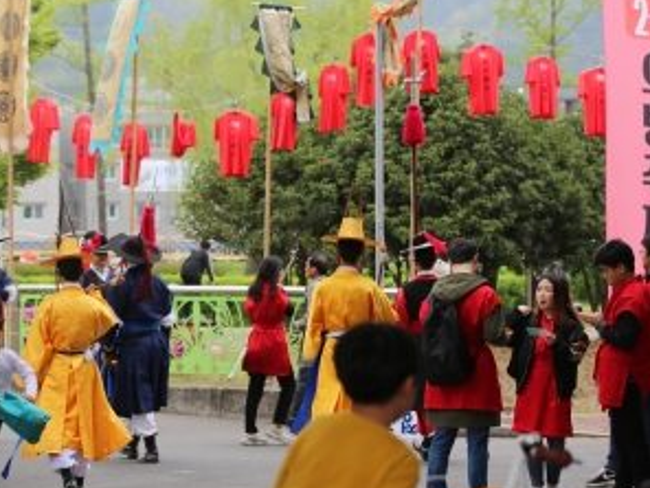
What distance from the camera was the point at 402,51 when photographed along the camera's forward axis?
24463 mm

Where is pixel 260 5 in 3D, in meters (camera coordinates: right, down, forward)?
(-0.87, -3.22, 23.21)

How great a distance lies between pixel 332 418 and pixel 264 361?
39.7ft

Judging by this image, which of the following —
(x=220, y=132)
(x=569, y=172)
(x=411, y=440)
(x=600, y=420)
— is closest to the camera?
(x=411, y=440)

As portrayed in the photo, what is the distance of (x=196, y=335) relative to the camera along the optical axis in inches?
854

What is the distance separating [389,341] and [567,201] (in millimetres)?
30209

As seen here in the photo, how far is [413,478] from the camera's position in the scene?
477cm

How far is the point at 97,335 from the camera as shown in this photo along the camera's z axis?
520 inches

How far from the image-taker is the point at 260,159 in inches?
1413

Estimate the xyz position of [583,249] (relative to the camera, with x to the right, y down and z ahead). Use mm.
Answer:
(5280, 108, 35577)

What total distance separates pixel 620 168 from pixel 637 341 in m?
5.11

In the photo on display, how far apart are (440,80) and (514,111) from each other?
1889 mm

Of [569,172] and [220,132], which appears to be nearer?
[220,132]

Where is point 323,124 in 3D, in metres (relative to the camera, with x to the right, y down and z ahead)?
(-0.02, -1.87, 26.88)

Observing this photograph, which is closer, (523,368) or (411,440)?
(523,368)

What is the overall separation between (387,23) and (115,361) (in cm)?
844

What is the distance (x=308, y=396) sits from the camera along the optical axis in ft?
46.5

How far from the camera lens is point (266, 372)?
17002mm

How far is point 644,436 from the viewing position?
11.0m

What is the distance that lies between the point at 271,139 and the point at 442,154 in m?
8.87

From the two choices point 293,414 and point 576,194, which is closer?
point 293,414

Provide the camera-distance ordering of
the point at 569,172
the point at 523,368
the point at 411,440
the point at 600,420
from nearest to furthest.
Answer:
the point at 523,368, the point at 411,440, the point at 600,420, the point at 569,172

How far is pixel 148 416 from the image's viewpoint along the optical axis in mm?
15611
